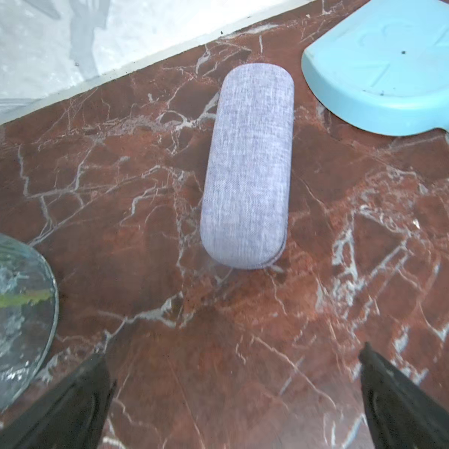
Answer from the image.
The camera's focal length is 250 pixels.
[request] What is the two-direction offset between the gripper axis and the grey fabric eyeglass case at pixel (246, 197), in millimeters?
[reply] right by 9, then up by 25
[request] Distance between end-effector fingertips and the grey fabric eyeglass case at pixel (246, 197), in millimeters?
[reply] 103
